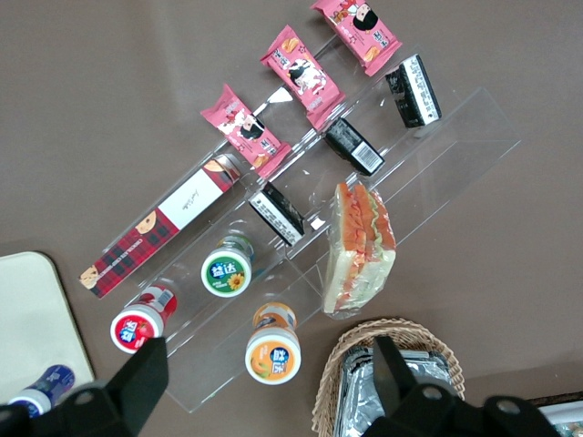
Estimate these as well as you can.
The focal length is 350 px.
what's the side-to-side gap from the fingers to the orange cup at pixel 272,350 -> 1.3 cm left.
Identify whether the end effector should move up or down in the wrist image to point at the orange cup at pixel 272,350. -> Down.
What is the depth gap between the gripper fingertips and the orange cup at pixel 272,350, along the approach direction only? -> 17.4 cm.
